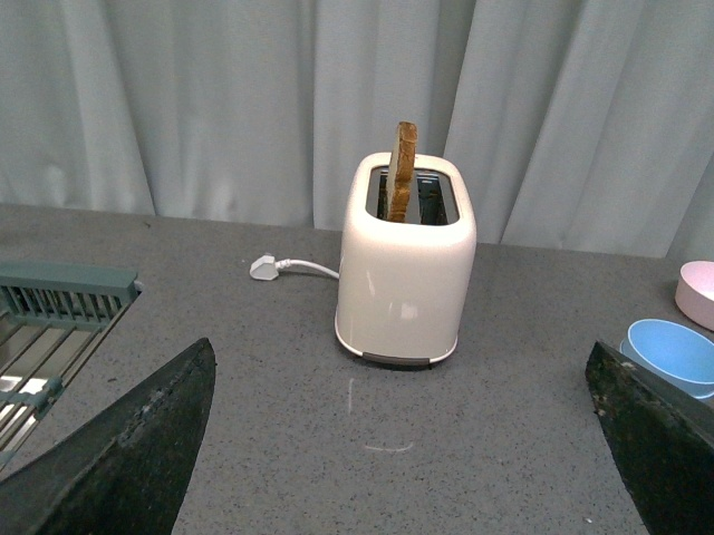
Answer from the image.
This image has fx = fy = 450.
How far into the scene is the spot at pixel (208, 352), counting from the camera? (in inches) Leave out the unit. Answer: 3.7
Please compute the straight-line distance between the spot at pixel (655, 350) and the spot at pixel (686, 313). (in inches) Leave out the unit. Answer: 8.3
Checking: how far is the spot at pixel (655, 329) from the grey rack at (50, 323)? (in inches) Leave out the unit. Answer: 28.3
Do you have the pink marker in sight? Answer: No.
